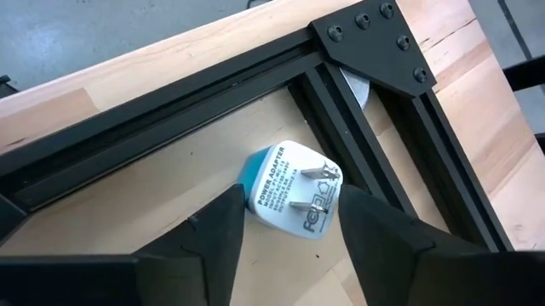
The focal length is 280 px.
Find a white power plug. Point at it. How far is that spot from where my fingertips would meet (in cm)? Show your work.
Where the fingertips would meet: at (298, 198), depth ≈ 10.9 cm
White power plug: at (292, 189), depth ≈ 10.0 cm
Ahead = object depth - fingertip depth = 10.0 - 10.9 = -0.9 cm
Right of the fingertips ≈ -0.3 cm
Down from the fingertips ≈ -0.5 cm
Straight-line distance = √(ahead² + right² + down²) = √((-0.9)² + (-0.3)² + (-0.5)²) = 1.1 cm
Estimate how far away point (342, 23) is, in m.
0.14
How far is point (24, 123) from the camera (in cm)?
10.6
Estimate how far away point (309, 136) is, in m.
0.15
